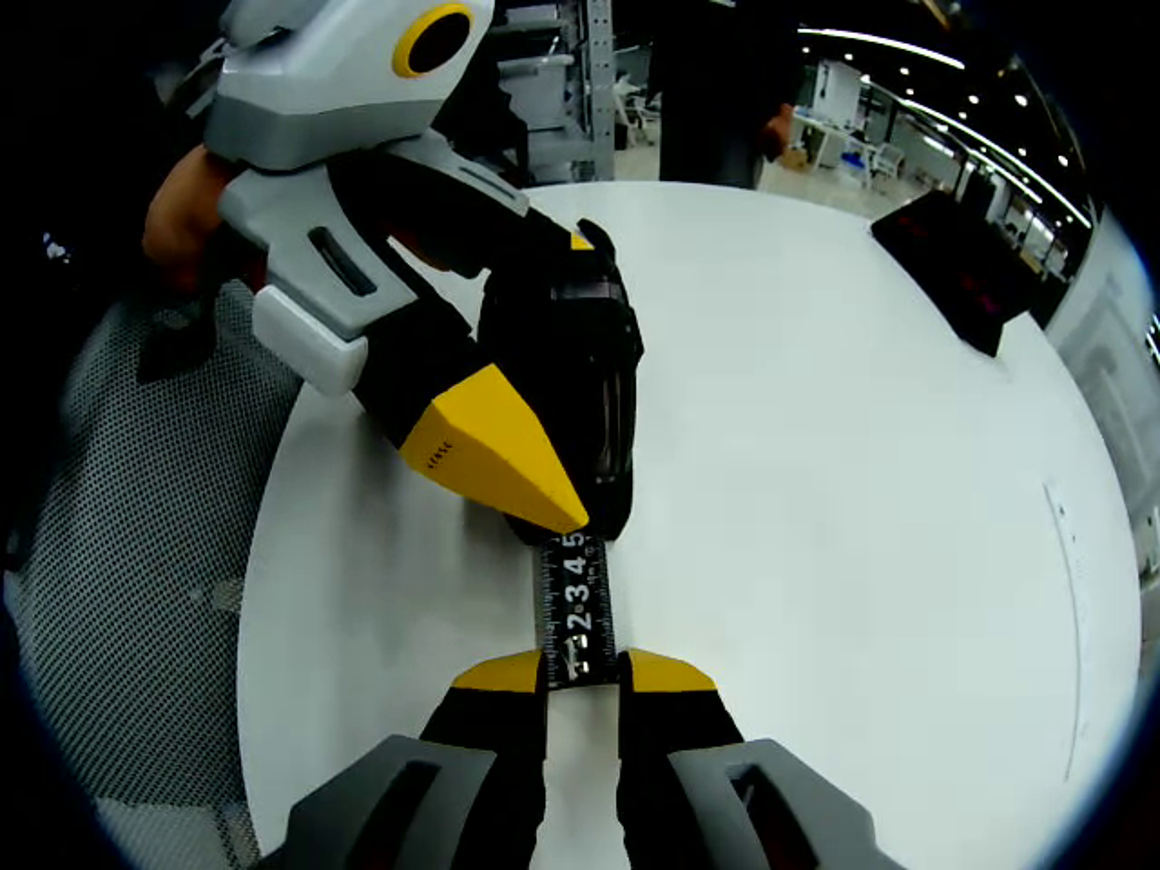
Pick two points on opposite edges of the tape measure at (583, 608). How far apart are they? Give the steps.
Actual span: about 2.3 cm
Edge pixels: (538, 613), (609, 606)
Span in the image = sqrt((609 - 538)^2 + (613 - 606)^2) = 71 px
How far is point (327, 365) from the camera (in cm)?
6.8
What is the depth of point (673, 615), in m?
0.136
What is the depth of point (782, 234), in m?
0.306
